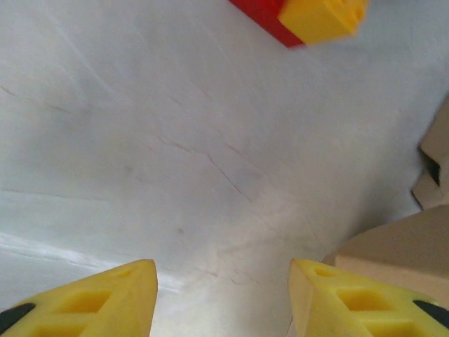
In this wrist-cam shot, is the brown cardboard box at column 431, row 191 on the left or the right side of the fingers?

Right

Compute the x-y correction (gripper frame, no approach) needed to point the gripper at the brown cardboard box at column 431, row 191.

Right: 28.4 cm, then down: 11.5 cm

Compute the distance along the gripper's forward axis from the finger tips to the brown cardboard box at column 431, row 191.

Around 24.9 cm

